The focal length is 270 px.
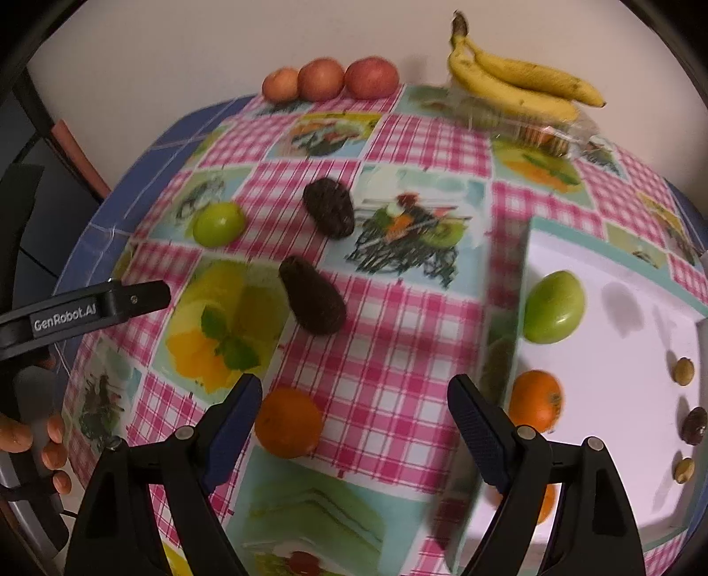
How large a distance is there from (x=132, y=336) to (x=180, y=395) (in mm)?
96

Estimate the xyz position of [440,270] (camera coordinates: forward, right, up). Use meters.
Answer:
(0.179, 0.060, 0.023)

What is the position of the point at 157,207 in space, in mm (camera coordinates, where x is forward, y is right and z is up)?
(282, -265, 132)

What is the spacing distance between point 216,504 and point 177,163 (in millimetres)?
456

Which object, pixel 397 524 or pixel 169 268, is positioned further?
pixel 169 268

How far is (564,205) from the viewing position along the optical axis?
0.585 ft

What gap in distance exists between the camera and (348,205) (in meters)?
0.195

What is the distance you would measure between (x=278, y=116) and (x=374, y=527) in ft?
1.546

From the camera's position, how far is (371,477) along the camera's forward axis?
131 millimetres

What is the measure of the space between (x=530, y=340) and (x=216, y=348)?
20.9 centimetres

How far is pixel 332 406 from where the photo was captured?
15.3 cm

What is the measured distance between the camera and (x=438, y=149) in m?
0.227

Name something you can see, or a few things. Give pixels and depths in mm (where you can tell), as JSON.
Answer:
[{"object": "white tray", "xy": [620, 319]}, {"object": "orange", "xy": [289, 422], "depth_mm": 123}, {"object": "green fruit", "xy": [553, 307], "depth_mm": 119}, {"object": "clear plastic box", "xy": [538, 129]}]

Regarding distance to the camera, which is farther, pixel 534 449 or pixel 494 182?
pixel 494 182

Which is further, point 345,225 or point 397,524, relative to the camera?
point 345,225

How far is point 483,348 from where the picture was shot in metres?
0.153

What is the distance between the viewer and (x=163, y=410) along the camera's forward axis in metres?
0.164

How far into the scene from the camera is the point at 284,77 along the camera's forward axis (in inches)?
11.99
